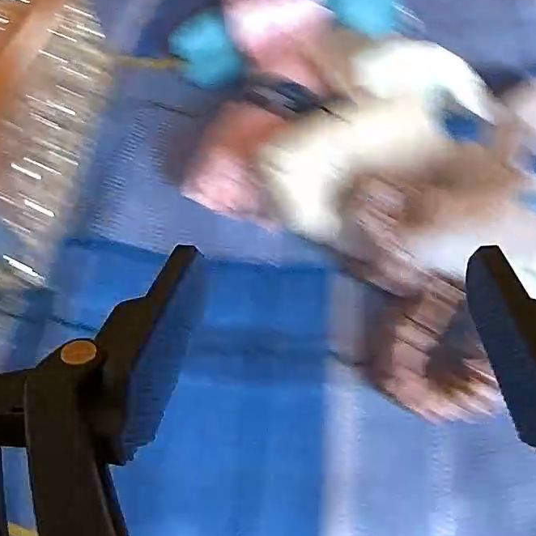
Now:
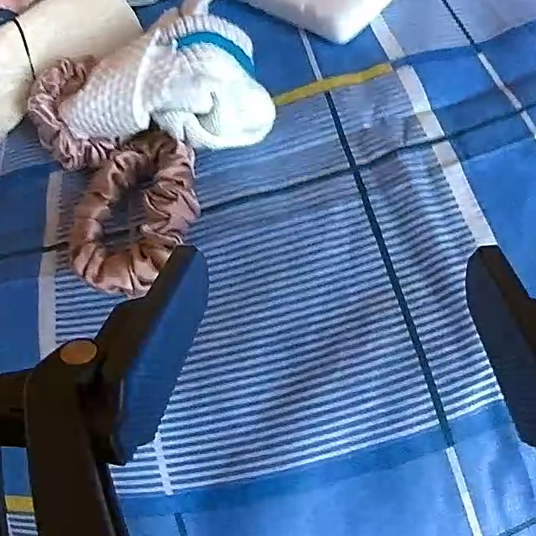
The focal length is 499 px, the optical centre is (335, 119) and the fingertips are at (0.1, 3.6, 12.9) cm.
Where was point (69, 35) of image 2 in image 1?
[389, 147]
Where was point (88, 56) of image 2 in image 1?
[404, 173]
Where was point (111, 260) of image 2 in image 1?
[429, 389]
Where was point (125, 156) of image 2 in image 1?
[449, 291]
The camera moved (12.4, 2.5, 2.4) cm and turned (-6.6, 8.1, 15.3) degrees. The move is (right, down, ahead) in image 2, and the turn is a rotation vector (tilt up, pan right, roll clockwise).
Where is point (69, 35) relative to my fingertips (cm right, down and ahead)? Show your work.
In image 1: (389, 147)
Lens distortion: too large to triangulate
Depth ≈ 22.0 cm
Right of the camera ≈ -13.2 cm
Down from the camera ≈ -4.2 cm
Offset = (right, down, depth) - fingertips = (-13.2, -4.2, 22.0) - (0.1, 3.6, 12.9) = (-13.3, -7.8, 9.1) cm
Between the fingers? no
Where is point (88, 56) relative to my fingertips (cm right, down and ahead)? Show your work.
In image 1: (404, 173)
Lens distortion: too large to triangulate
Depth ≈ 21.6 cm
Right of the camera ≈ -11.8 cm
Down from the camera ≈ -3.0 cm
Offset = (right, down, depth) - fingertips = (-11.8, -3.0, 21.6) - (0.1, 3.6, 12.9) = (-11.9, -6.6, 8.7) cm
Between the fingers? no
